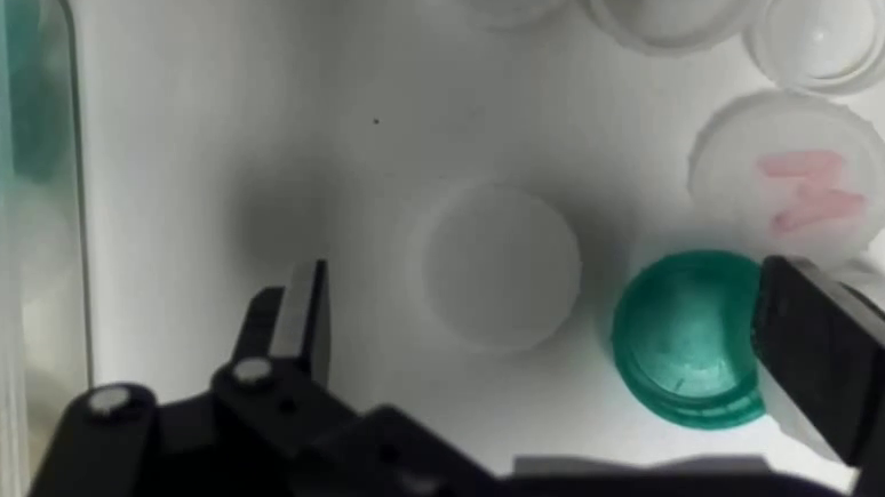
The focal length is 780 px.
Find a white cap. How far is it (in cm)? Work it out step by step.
Position in the image: (500, 266)
Edges: (434, 215), (562, 324)
Apparent size = √((562 - 434)² + (324 - 215)²) = 168 px
Physical size ≈ 4.0 cm
Distance from the camera = focal length × physical size / apparent size = 780 × 4.0 / 168 = 18.6 cm
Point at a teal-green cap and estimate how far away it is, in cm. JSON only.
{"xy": [683, 339], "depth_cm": 17.8}
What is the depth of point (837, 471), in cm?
18.1
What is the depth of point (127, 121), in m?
0.204
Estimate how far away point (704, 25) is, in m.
0.182
